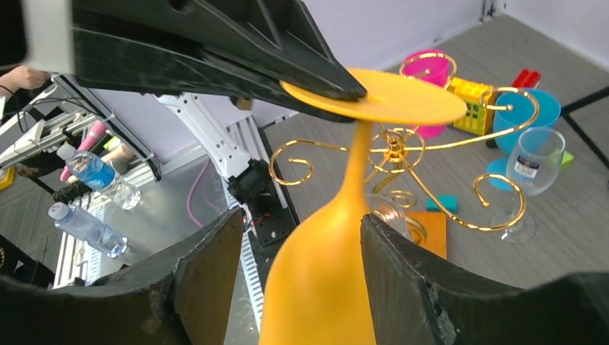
Which of point x=201, y=209 and point x=351, y=280 is at the greater distance from the camera?
point x=201, y=209
Need depth of point x=167, y=268 from the camera. Answer in meters.
0.081 m
So how far away from us is point x=484, y=240 in this picture? Answer in meters.
0.567 m
As seen in the photo, which lies farther from the camera: point x=308, y=257 or point x=522, y=253?
point x=522, y=253
Need depth of point x=331, y=323 from the camera. Answer in meters.
0.161 m
How much distance lies between point x=351, y=280 and point x=308, y=257, point to point? Answer in meters.
0.022 m
